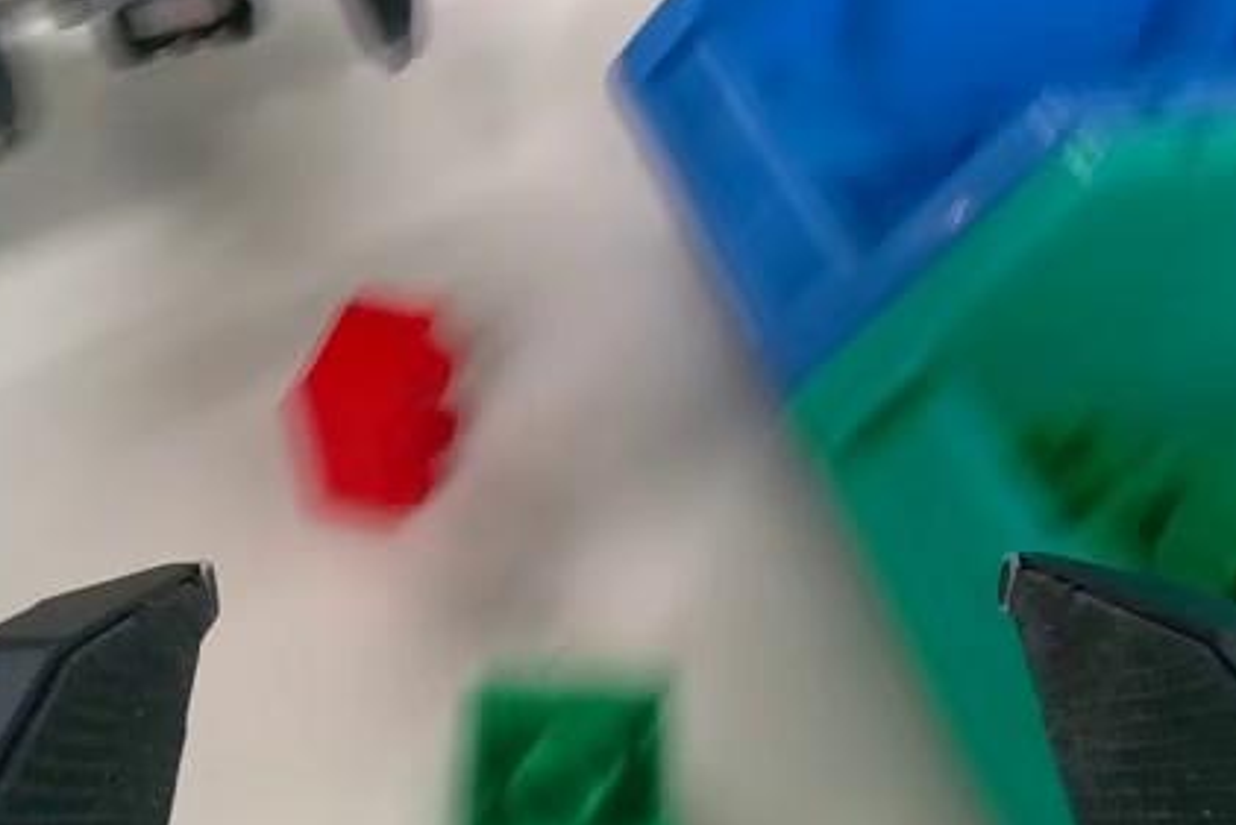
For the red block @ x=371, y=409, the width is 1.2 in.
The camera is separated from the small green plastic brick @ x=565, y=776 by 6.8 in.
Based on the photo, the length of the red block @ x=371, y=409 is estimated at 1.7 in.
